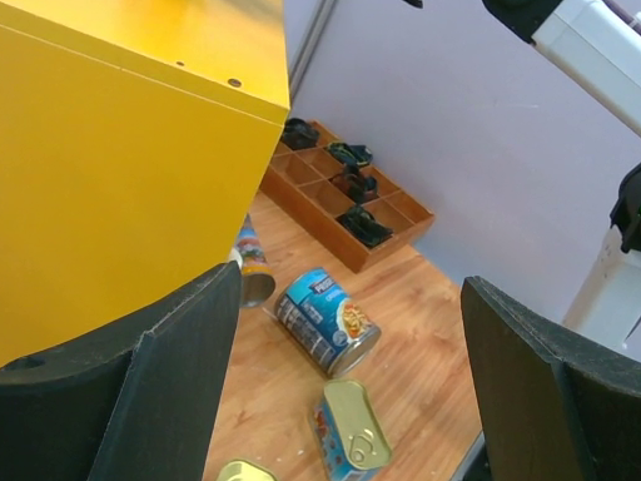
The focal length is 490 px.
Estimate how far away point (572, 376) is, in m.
0.074
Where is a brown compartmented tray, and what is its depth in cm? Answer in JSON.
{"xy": [303, 194], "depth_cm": 81.7}
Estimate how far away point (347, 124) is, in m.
1.057
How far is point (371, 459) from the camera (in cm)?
48.6
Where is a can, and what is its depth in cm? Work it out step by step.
Location: (357, 451)
Endpoints: (319, 442), (379, 422)
Size in pixels = sqrt((379 - 319)^2 + (442 - 422)^2) = 63 px
Actual size: about 6.6 cm
Depth = focal length * actual size / size in pixels = 490 * 6.6 / 63 = 51.3 cm
